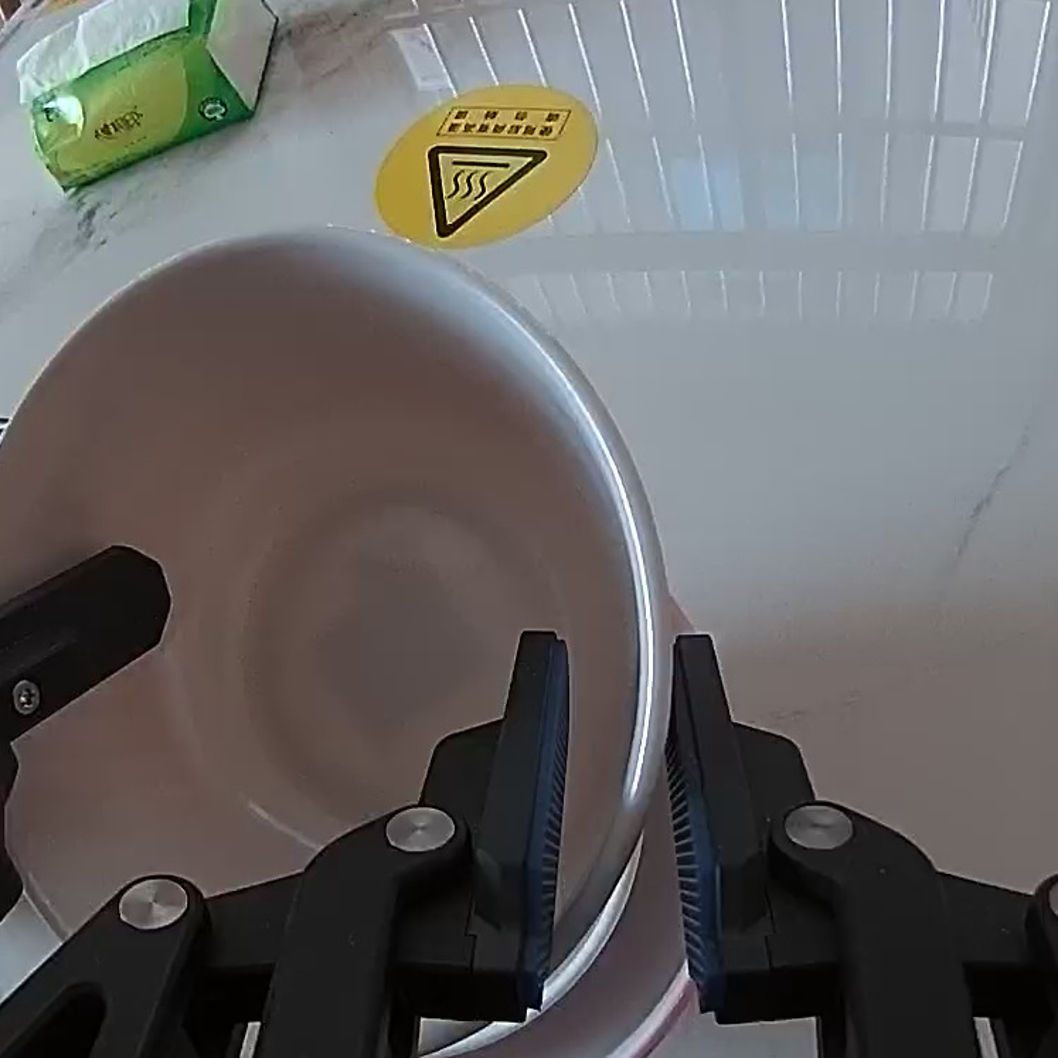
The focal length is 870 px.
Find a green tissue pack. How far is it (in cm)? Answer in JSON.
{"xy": [166, 65], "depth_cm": 37.2}
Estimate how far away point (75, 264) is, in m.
0.40
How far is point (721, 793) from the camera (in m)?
0.08
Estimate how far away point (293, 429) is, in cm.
14.4
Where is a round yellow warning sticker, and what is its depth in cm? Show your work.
Position in the image: (487, 162)
Opposite edges: (381, 217), (589, 113)
Apparent size = sqrt((589 - 381)^2 + (217 - 113)^2) = 233 px
Physical size ≈ 9.9 cm
Depth = focal length * physical size / apparent size = 870 * 9.9 / 233 = 37.0 cm
